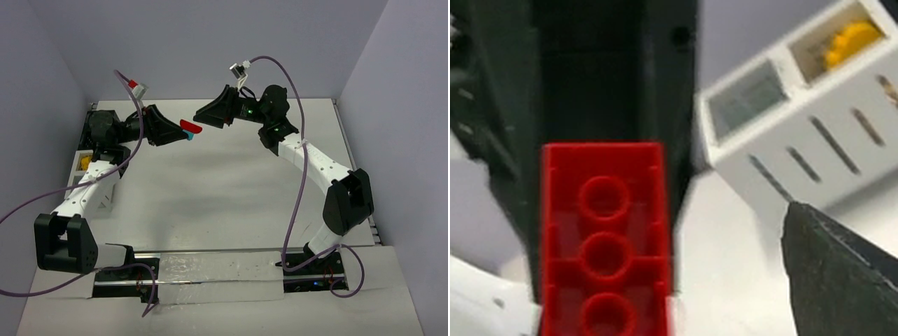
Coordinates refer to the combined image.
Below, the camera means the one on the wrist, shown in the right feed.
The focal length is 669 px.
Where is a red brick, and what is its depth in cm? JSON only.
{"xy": [607, 263], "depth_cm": 17.5}
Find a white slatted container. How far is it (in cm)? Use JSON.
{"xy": [834, 127], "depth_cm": 55.7}
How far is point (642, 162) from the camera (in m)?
0.18
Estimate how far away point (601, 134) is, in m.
0.26
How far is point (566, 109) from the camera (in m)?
0.26
